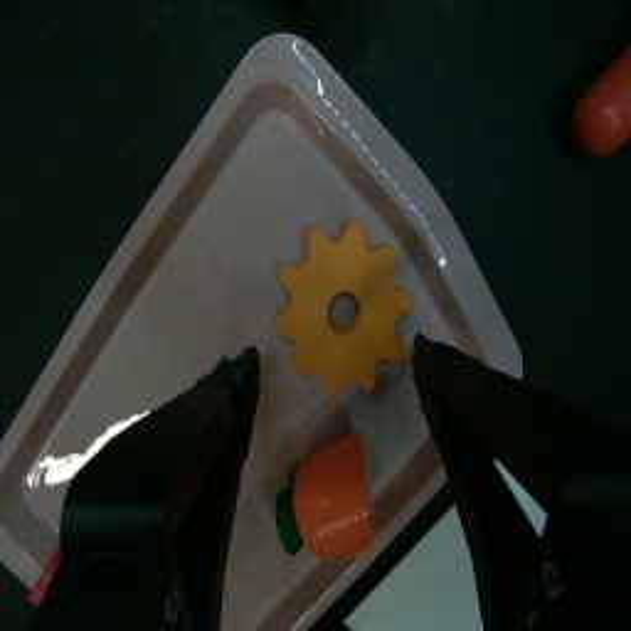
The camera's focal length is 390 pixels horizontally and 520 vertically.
Camera distance of the pink tray @ 173,297 in millimetres? Roughly is fine. Leave out the unit.
159
how far apart the yellow gear @ 343,309 and the pink tray @ 173,297
(Unit: millimetres) Roughly is fine. Leave out the unit.
70
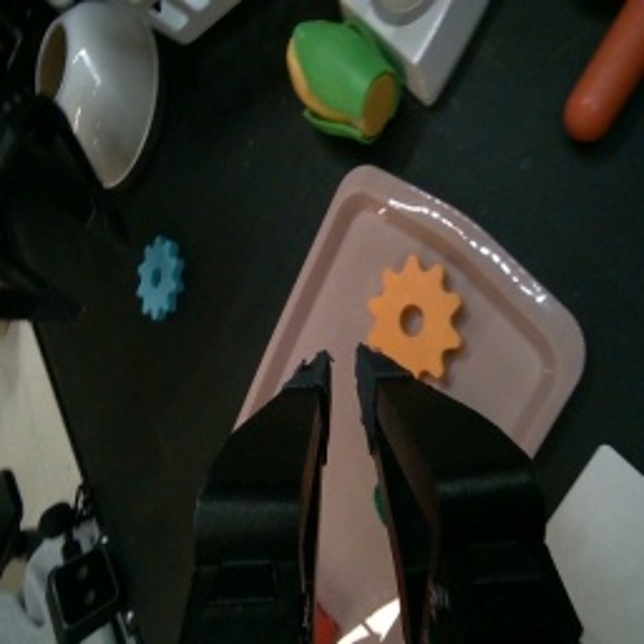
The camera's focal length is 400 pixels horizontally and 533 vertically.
Camera distance of the yellow gear @ 411,315 in millimetres? Roughly is fine. Leave out the unit.
223
how far apart the yellow gear @ 411,315 and the spot at pixel 403,182
(Unit: millimetres) Roughly is fine. Leave out the unit.
57
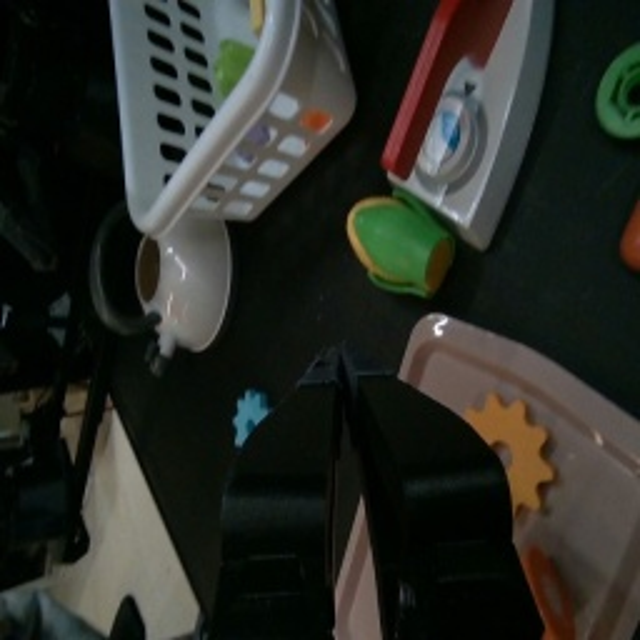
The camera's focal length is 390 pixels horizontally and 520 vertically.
Camera distance of the yellow gear @ 513,446 in millimetres? Roughly is fine. Leave out the unit.
224
how far apart the yellow gear @ 513,446 and the spot at pixel 216,356
(Unit: millimetres) Roughly is fine. Leave out the unit.
308
